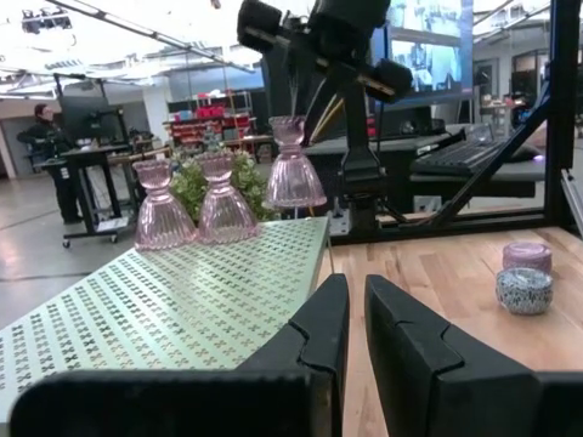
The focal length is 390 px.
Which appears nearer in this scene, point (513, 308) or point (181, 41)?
point (513, 308)

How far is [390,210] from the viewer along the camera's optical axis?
754 millimetres

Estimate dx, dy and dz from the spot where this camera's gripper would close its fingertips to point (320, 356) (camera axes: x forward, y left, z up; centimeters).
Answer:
(-4.6, 1.4, -0.2)

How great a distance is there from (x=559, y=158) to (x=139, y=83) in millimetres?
4501

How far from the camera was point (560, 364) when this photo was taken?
357 millimetres

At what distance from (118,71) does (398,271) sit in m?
4.699

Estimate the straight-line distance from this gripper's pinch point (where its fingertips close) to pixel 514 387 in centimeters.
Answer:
7.1

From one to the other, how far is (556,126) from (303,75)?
51.8 centimetres

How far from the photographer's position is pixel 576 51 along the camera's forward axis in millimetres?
607

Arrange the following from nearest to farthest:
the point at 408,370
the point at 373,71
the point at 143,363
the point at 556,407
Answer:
the point at 556,407 < the point at 408,370 < the point at 143,363 < the point at 373,71

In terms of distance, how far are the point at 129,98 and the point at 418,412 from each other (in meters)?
4.884

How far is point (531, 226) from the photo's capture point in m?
0.687

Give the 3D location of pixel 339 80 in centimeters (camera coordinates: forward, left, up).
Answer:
(40.0, -4.9, 14.1)

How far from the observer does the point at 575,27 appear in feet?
1.960

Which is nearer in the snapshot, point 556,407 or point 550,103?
point 556,407

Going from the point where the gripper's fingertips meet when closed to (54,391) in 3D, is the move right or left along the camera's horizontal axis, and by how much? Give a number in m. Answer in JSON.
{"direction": "left", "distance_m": 0.040}

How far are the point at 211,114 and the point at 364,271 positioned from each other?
4084 mm

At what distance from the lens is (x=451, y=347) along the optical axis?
64mm

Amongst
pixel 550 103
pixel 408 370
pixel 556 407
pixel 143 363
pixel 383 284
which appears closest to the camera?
pixel 556 407

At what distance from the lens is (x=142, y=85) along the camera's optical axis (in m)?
4.388

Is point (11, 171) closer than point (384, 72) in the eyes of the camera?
No

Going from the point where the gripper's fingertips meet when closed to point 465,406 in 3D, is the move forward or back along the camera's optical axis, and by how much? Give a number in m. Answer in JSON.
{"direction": "back", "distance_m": 0.061}

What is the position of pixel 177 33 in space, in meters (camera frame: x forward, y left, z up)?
(4.332, 1.215, 1.996)

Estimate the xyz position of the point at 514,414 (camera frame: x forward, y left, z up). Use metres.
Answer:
(0.037, -0.022, -0.020)

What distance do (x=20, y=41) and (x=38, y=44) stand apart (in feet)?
0.583

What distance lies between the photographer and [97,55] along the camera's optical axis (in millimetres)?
4391

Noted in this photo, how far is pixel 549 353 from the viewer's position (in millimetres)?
373
